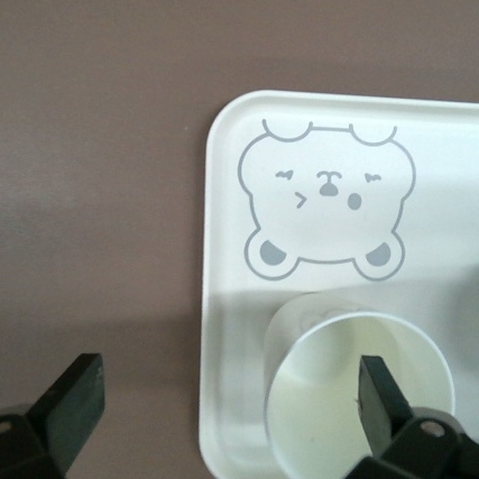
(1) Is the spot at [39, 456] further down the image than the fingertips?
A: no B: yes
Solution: B
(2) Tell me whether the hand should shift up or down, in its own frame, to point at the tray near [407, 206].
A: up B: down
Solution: A
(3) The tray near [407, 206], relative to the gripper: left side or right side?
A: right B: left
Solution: A
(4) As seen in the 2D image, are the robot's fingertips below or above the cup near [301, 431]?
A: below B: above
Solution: B
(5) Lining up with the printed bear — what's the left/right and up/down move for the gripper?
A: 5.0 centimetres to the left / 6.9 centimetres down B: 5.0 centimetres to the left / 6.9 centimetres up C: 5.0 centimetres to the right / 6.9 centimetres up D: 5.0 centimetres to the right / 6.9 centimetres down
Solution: C
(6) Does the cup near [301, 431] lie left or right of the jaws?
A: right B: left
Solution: A
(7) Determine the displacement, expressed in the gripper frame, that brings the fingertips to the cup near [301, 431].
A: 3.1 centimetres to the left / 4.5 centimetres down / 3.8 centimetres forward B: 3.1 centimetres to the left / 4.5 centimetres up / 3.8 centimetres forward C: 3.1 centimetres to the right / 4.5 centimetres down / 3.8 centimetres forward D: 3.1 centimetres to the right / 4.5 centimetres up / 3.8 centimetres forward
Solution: C
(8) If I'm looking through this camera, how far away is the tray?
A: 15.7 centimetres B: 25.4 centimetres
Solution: B
